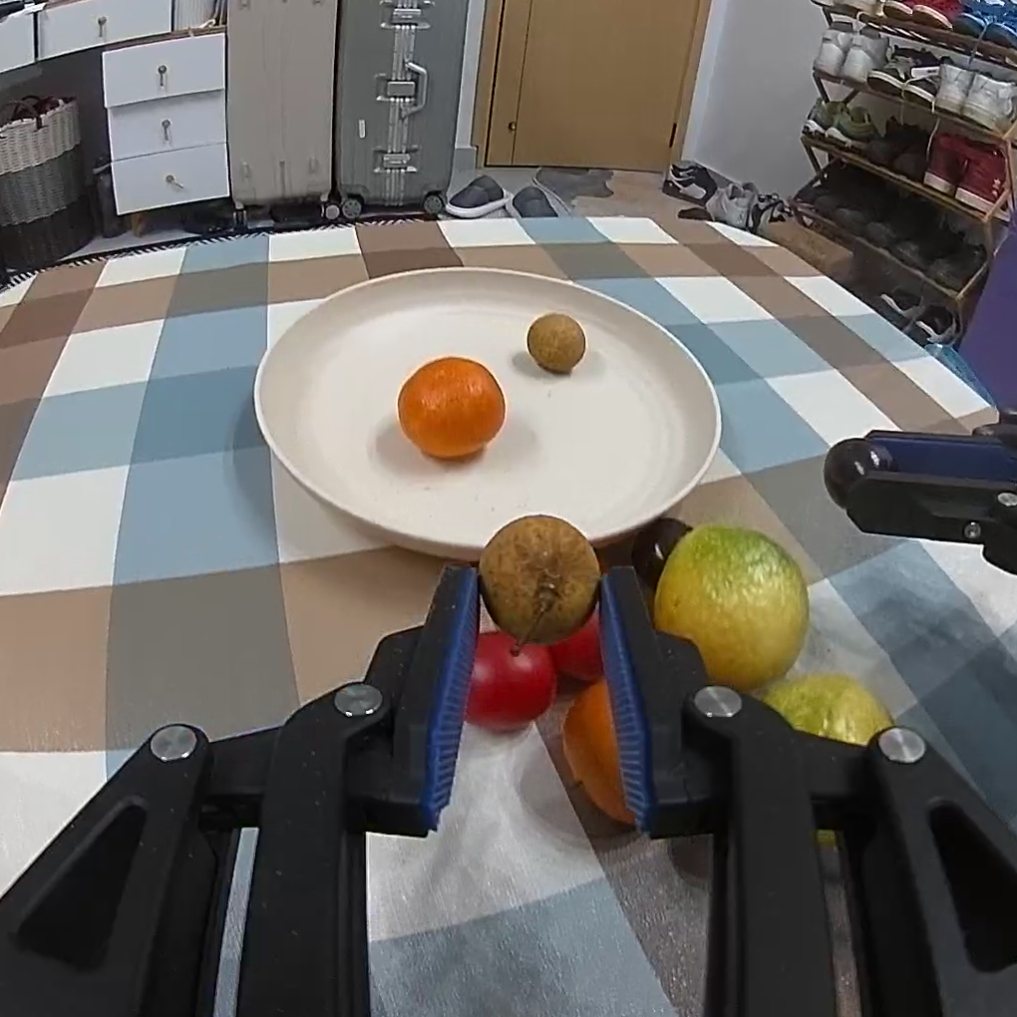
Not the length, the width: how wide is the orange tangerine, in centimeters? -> 4 centimetres
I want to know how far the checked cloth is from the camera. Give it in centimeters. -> 22 centimetres
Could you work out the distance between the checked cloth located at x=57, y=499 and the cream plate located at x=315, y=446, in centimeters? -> 13 centimetres
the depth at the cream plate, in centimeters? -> 26 centimetres
